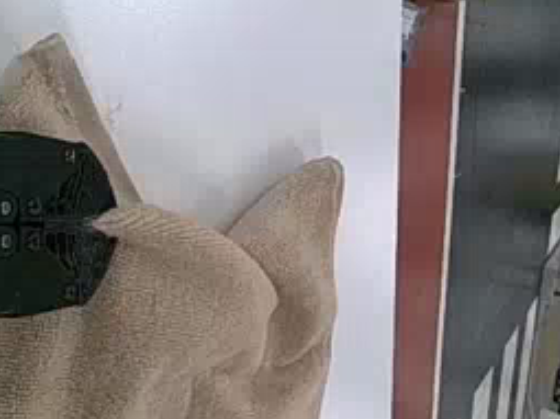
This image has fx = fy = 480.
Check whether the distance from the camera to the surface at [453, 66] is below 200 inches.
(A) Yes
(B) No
A
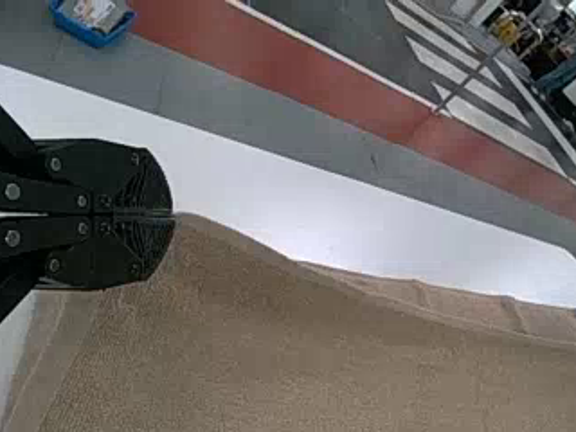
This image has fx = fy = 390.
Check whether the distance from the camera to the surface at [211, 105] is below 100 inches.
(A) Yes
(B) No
A
